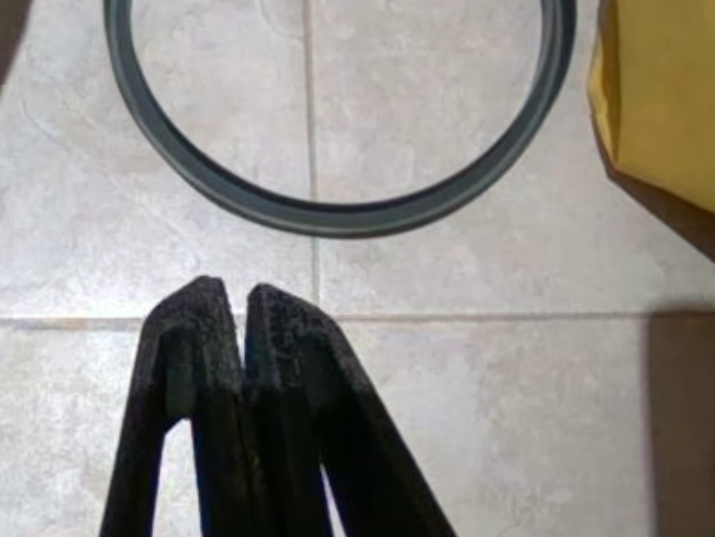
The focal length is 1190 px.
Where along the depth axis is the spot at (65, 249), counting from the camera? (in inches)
25 inches

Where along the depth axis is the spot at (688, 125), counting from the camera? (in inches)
24 inches

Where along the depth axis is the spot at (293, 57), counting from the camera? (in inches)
26 inches

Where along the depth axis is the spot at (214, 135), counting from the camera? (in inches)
26 inches

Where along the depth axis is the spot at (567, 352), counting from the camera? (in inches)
26 inches

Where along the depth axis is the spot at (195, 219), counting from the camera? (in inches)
26 inches

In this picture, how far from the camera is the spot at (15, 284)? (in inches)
25 inches

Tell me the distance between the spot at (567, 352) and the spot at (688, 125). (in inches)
5 inches

